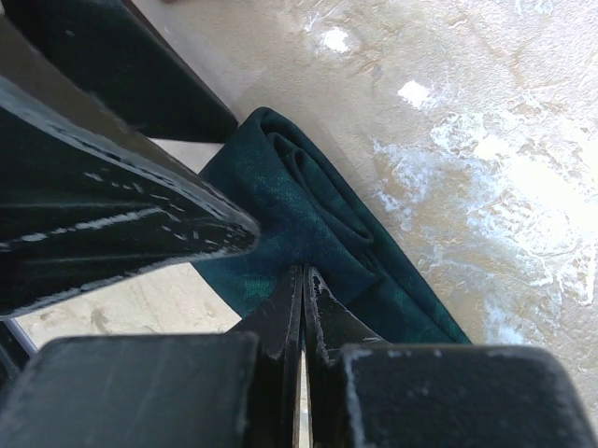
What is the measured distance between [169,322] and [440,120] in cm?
18.5

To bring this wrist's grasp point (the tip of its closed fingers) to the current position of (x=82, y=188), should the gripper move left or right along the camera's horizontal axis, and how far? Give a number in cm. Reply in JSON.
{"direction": "left", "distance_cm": 5.3}

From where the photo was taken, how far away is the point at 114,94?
5.39 inches

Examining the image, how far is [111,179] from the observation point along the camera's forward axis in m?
0.09

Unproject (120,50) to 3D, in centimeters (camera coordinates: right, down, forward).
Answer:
(-6.5, -6.3, 12.7)

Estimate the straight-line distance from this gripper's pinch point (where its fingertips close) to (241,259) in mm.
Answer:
26

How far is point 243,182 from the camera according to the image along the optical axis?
0.14 metres

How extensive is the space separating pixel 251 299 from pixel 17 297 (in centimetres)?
8.0

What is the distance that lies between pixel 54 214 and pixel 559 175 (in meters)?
0.16

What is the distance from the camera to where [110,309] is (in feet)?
0.79

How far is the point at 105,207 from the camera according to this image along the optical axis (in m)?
0.09

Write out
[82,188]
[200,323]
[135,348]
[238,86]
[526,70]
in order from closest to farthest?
[135,348]
[82,188]
[526,70]
[238,86]
[200,323]

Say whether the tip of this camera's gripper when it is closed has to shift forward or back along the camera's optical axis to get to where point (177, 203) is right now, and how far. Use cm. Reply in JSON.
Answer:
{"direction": "back", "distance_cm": 4.9}

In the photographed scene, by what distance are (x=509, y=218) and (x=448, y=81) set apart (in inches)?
2.35

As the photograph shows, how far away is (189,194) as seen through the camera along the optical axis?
0.10 metres

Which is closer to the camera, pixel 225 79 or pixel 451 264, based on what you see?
pixel 451 264

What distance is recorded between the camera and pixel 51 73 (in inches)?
2.76

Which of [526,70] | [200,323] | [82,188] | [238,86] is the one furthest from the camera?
[200,323]

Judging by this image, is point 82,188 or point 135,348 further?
point 82,188

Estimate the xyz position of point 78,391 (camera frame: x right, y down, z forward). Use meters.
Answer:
(-0.019, 0.014, 0.031)

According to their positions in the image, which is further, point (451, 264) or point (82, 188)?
point (451, 264)

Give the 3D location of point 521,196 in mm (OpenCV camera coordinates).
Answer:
(83, -13, 140)

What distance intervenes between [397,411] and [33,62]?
8.2 centimetres

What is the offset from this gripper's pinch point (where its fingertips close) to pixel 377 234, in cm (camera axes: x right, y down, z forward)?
(3.2, -1.6, 1.0)

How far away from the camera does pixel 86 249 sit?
103 mm

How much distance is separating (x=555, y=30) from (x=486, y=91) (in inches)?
1.14

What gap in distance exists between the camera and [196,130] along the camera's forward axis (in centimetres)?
15.8
